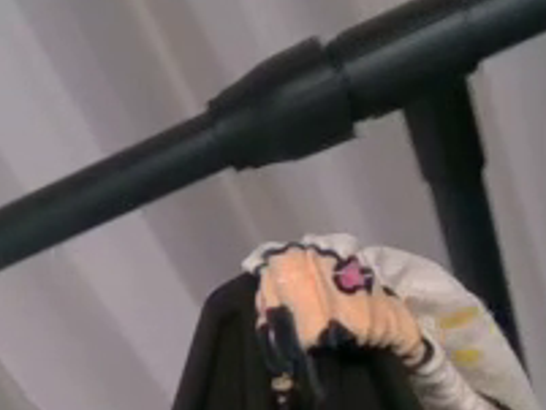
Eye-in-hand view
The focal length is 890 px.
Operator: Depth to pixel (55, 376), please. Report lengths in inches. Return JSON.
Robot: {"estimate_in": 40.2}
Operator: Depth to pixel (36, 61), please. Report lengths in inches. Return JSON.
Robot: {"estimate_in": 32.0}
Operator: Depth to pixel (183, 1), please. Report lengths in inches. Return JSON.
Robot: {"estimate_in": 32.5}
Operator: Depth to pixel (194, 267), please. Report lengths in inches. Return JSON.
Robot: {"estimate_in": 38.0}
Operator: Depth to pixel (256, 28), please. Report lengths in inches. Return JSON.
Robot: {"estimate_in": 33.3}
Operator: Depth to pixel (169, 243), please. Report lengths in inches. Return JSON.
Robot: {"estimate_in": 37.1}
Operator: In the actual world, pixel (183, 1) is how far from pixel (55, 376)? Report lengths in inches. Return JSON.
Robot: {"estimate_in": 18.5}
